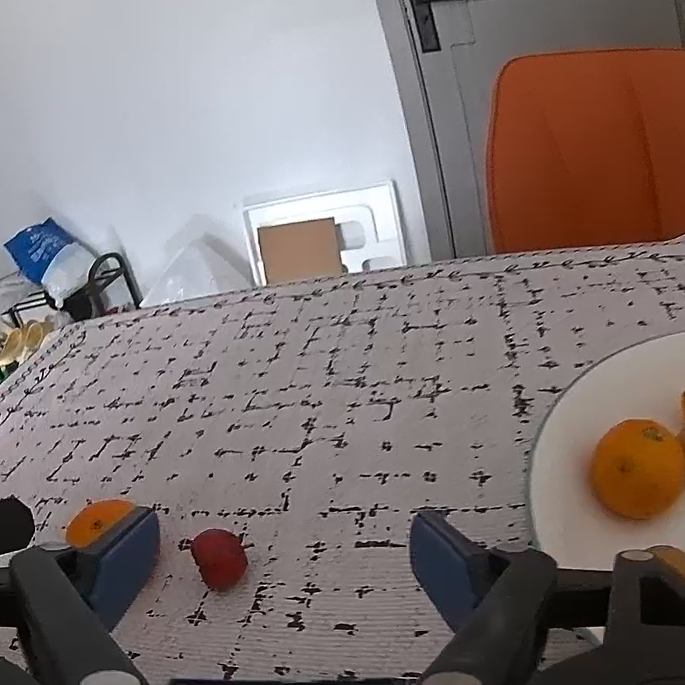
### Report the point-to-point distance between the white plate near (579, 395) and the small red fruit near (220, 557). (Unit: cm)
16.2

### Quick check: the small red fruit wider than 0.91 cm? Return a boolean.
true

